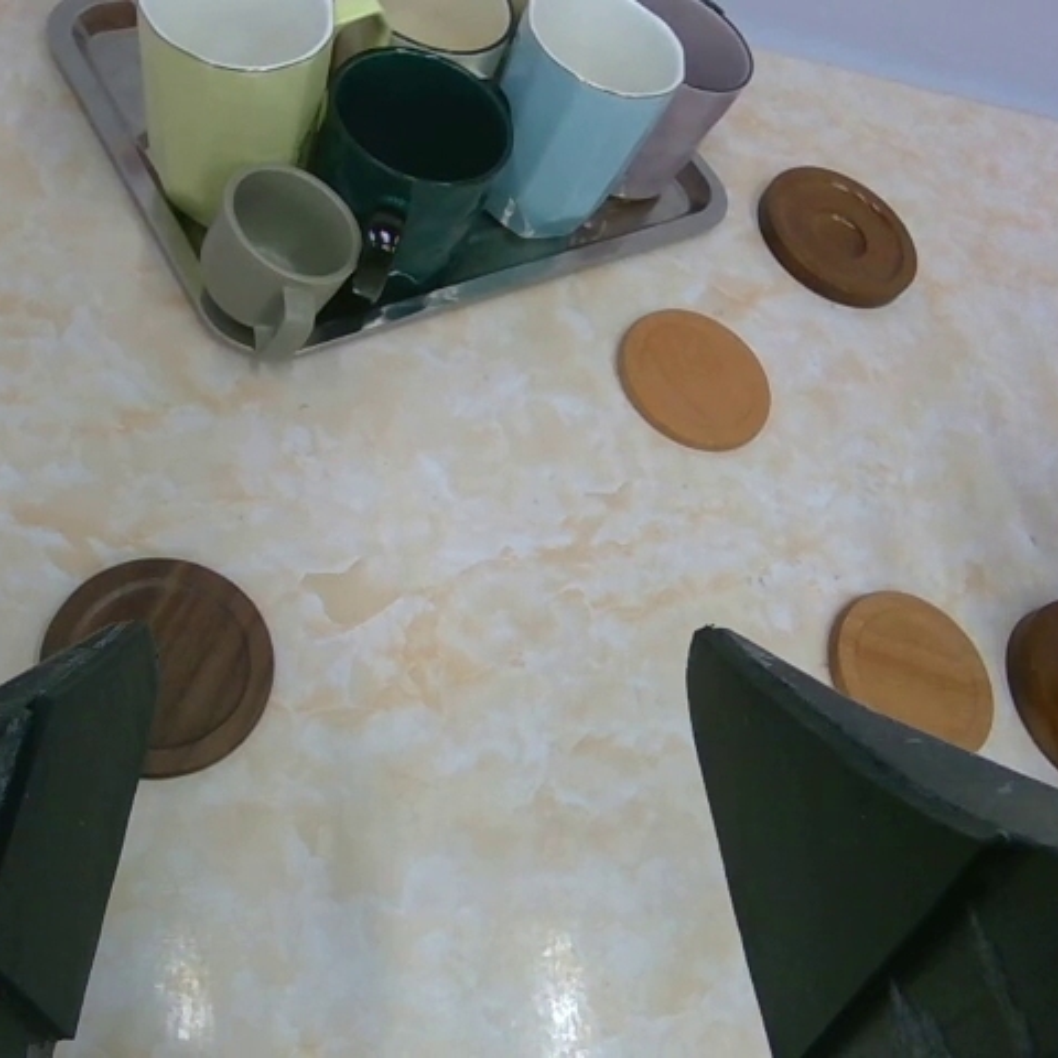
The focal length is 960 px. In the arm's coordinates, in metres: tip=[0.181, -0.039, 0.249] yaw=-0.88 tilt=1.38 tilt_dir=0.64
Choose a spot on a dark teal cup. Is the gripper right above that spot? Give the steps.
Dark teal cup: pixel (415, 137)
Where the gripper would land: (248, 884)
Error right in the image ≈ 0.044 m
Error up in the image ≈ 0.349 m
Image right, in the arm's axes = (cos(yaw), sin(yaw)) = (cos(-0.88), sin(-0.88)) = (0.637, -0.771)
Image up, in the arm's axes = (-sin(yaw), cos(yaw)) = (0.771, 0.637)
Move = error right × image right + error up × image up = 0.044 × (0.637, -0.771) + 0.349 × (0.771, 0.637) = (0.297, 0.188) m
New position = tip + move = (0.181, -0.039) + (0.297, 0.188) = (0.478, 0.149) m
Length of the move = √(0.297² + 0.188²) = 0.352 m
Lined up (within 0.02 m)? 0.352 ≥ 0.02, so no
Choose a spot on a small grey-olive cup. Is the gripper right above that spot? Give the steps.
Small grey-olive cup: pixel (258, 276)
Where the gripper would land: (248, 884)
Error right in the image ≈ -0.023 m
Error up in the image ≈ 0.239 m
Image right, in the arm's axes = (cos(yaw), sin(yaw)) = (cos(-0.88), sin(-0.88)) = (0.637, -0.771)
Image up, in the arm's axes = (-sin(yaw), cos(yaw)) = (0.771, 0.637)
Move = error right × image right + error up × image up = -0.023 × (0.637, -0.771) + 0.239 × (0.771, 0.637) = (0.170, 0.170) m
New position = tip + move = (0.181, -0.039) + (0.170, 0.170) = (0.351, 0.131) m
Length of the move = √(0.170² + 0.170²) = 0.240 m
Lined up (within 0.02 m)? 0.240 ≥ 0.02, so no
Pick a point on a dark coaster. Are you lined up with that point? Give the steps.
Dark coaster: pixel (162, 594)
Where the gripper would land: (248, 884)
Error right in the image ≈ -0.046 m
Error up in the image ≈ 0.109 m
Image right, in the arm's axes = (cos(yaw), sin(yaw)) = (cos(-0.88), sin(-0.88)) = (0.637, -0.771)
Image up, in the arm's axes = (-sin(yaw), cos(yaw)) = (0.771, 0.637)
Move = error right × image right + error up × image up = -0.046 × (0.637, -0.771) + 0.109 × (0.771, 0.637) = (0.055, 0.105) m
New position = tip + move = (0.181, -0.039) + (0.055, 0.105) = (0.236, 0.066) m
Length of the move = √(0.055² + 0.105²) = 0.119 m
Lined up (within 0.02 m)? 0.119 ≥ 0.02, so no
